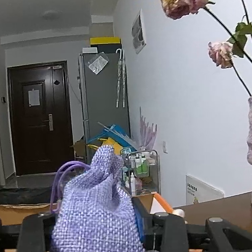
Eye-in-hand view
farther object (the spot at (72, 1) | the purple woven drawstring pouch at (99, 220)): the spot at (72, 1)
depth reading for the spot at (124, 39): 2.89 metres
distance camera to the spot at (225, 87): 1.02 metres
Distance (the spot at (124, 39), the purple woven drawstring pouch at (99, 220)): 3.01 metres
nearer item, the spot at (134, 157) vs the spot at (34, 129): the spot at (134, 157)
